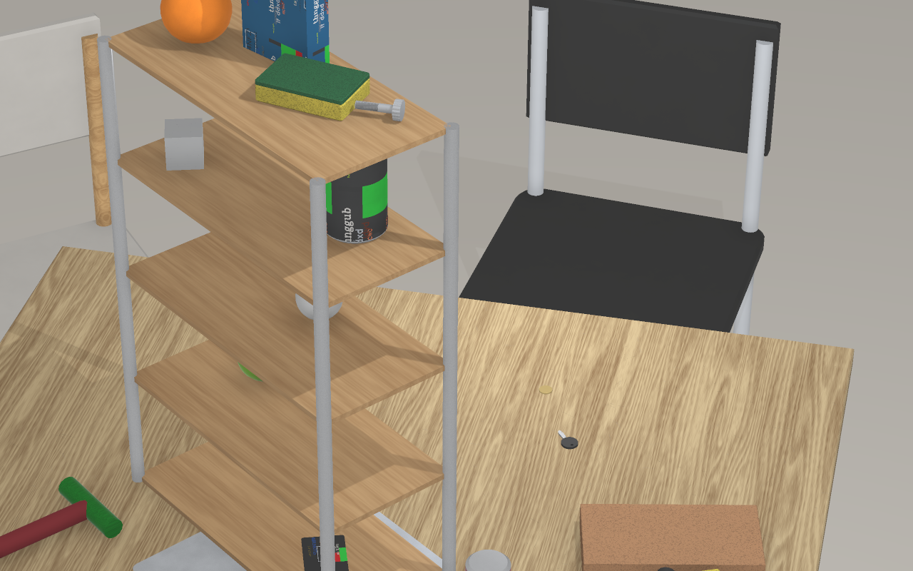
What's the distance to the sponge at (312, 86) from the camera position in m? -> 2.84 metres.
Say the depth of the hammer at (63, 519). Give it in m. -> 3.23 metres.
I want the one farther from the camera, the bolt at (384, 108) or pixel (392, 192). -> Pixel (392, 192).
